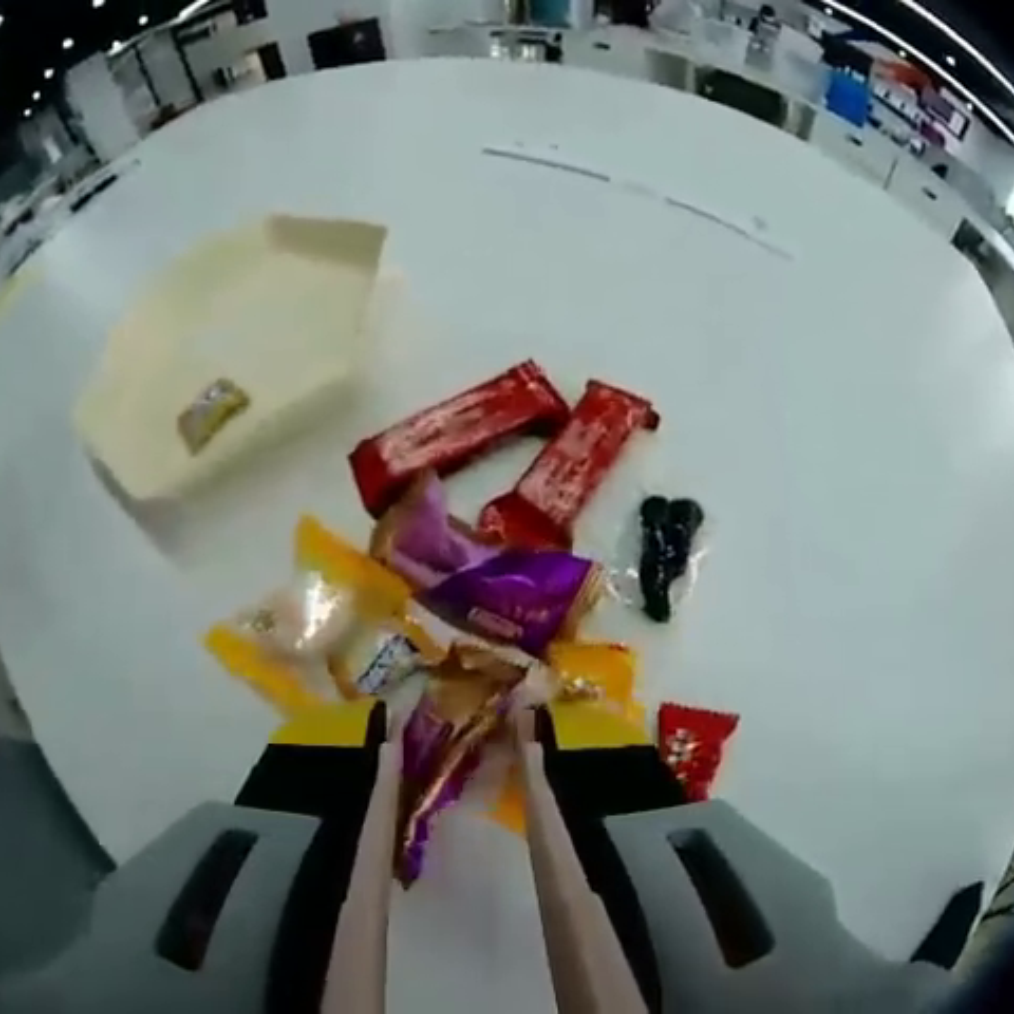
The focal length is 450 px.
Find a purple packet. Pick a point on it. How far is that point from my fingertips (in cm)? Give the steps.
Where the fingertips would meet: at (500, 693), depth ≈ 12.8 cm
Purple packet: at (516, 596), depth ≈ 14.8 cm
Forward = object depth − fingertip depth = 14.8 − 12.8 = 2.0 cm
Right of the fingertips ≈ 0.7 cm
Down from the fingertips ≈ -2.6 cm
Total distance = √(forward² + right² + down²) = √(2.0² + 0.7² + (-2.6)²) = 3.4 cm
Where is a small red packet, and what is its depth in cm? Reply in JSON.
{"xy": [693, 734], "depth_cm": 12.9}
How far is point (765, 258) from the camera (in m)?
0.242
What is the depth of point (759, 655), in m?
0.145
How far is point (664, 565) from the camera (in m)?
0.156
